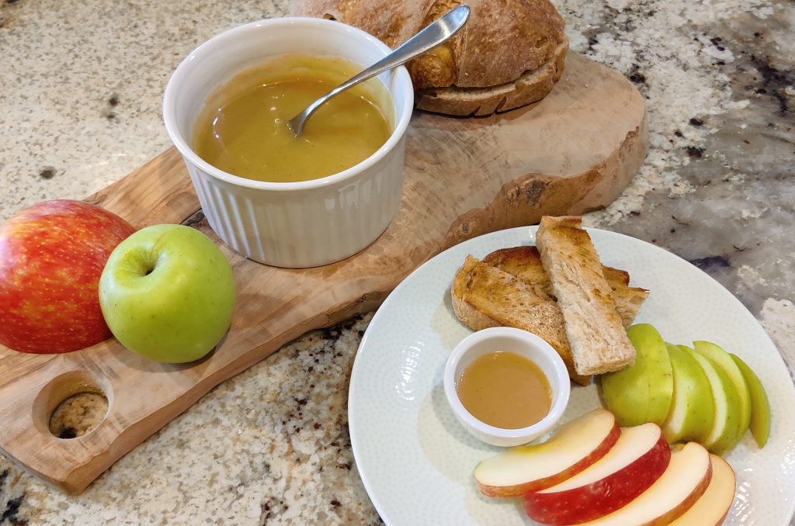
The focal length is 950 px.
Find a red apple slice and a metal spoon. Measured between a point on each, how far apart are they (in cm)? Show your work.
Red apple slice: pixel (550, 457), depth ≈ 46.5 cm
Metal spoon: pixel (394, 60), depth ≈ 51.6 cm
Offset in the image plane ≈ 21.8 cm
Depth offset = 51.6 - 46.5 = 5.1 cm
Straight-line distance = √(offset in the image plane² + depth offset²) = √(21.8² + 5.1²) = 22.4 cm
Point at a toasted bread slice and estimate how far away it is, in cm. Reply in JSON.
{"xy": [542, 285], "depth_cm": 53.2}
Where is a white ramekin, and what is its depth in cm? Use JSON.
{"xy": [301, 203], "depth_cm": 48.9}
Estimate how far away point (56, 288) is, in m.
0.485
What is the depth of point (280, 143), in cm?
52.0
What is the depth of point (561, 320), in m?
0.512
